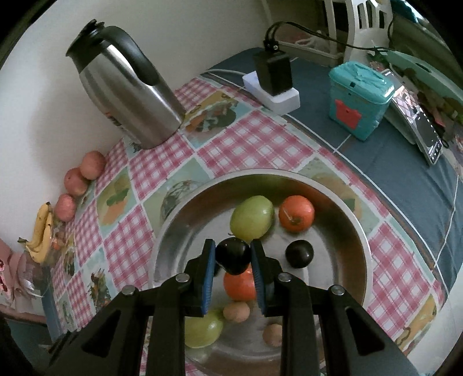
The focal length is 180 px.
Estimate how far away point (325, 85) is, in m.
0.253
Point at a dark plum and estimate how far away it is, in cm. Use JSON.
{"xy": [233, 255], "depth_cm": 10.9}
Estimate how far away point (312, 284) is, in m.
0.157
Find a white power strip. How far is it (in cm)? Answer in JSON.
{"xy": [286, 102], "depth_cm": 23.3}
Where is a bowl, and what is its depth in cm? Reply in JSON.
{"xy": [359, 228], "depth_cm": 13.1}
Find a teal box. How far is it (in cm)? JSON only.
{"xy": [359, 98], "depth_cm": 14.1}
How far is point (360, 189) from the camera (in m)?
0.173
